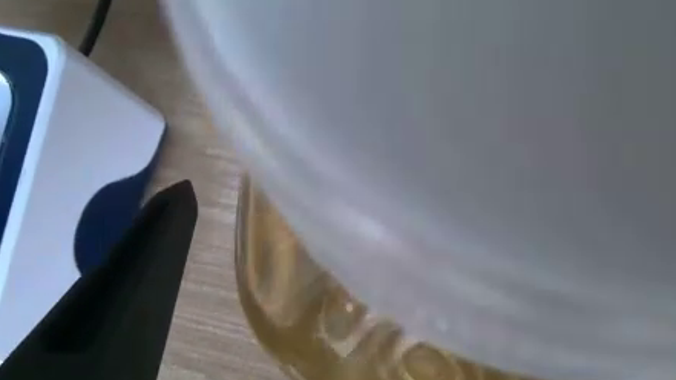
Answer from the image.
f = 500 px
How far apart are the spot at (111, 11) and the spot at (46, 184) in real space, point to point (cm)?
Roughly 12.8 cm.
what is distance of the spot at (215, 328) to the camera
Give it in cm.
19.0 cm, roughly.
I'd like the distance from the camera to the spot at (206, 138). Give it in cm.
21.8 cm or so.
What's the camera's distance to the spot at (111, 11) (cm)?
The spot at (111, 11) sits about 25.2 cm away.
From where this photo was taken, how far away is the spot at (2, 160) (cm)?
15.5 cm, roughly.
